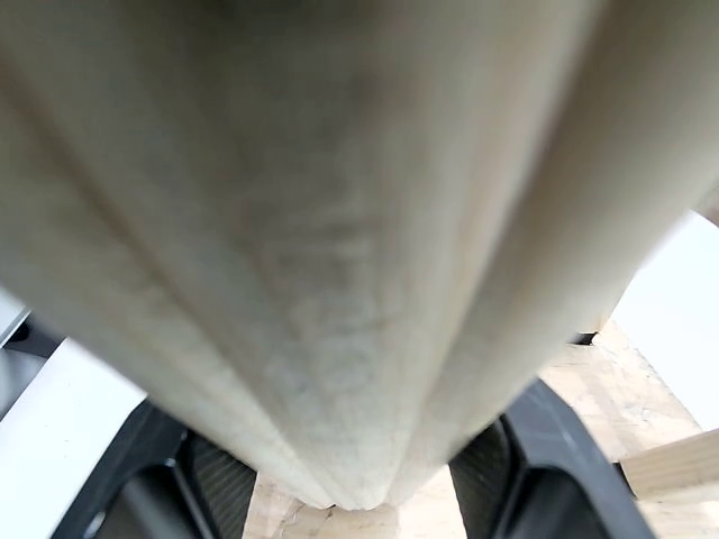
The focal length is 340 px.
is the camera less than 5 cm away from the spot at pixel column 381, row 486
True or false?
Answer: False.
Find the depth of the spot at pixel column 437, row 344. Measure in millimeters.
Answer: Approx. 50 mm.
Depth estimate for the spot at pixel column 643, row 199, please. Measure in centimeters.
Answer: Approx. 3.8 cm.
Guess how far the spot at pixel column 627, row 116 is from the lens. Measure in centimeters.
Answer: Approx. 3.4 cm.
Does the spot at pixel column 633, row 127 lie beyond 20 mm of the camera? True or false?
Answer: True.
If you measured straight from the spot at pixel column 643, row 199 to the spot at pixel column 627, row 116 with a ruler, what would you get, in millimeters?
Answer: Approx. 10 mm.
